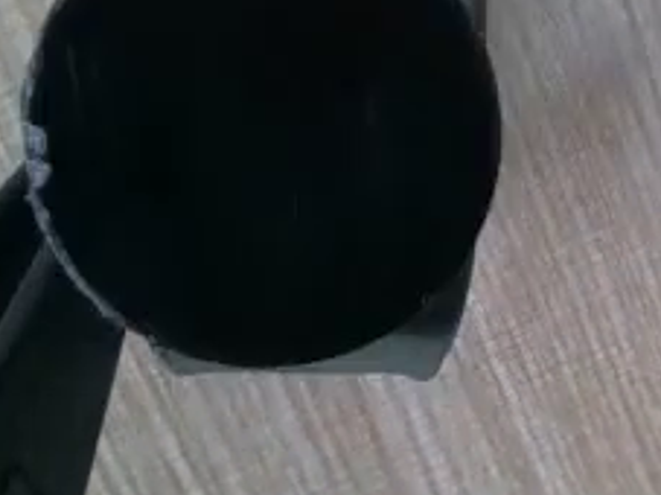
viewer distance to point 580,56 (centimeters) ... 18.7
point 633,327 camera depth (centimeters) ... 19.9
Euclidean point 580,56–point 633,327 (centimeters) ... 5.8
point 167,487 → point 607,379 length (centimeters) ... 9.4
depth of point 557,412 (centimeters) ... 20.3
distance between point 621,45 and point 557,412 (centimeters) ... 7.8
